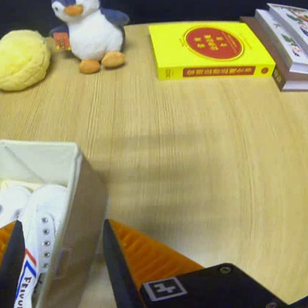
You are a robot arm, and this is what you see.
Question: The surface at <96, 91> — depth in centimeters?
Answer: 48.3

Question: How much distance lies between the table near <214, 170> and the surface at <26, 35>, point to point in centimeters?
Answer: 51.6

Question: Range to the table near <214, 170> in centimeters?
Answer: 39.5

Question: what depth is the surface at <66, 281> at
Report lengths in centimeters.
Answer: 21.6

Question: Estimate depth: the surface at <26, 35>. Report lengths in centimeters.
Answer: 44.6

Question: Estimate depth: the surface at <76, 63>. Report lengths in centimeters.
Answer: 53.0

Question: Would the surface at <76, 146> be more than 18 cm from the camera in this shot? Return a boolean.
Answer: true

